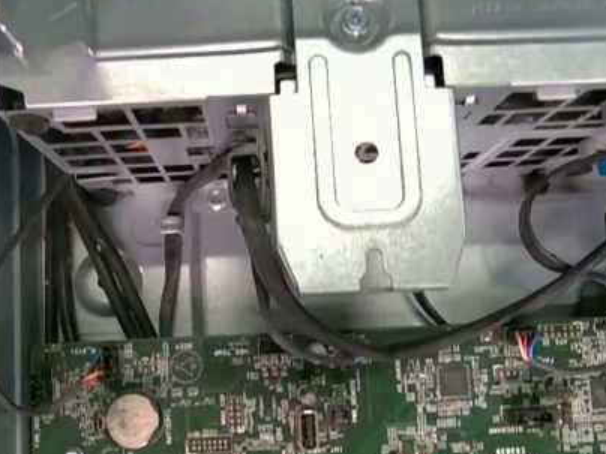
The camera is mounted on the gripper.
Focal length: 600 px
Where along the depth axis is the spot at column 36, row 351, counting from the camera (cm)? 21.8 cm
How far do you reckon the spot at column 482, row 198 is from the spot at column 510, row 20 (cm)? 10.2 cm
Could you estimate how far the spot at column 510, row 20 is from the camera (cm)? 16.7 cm
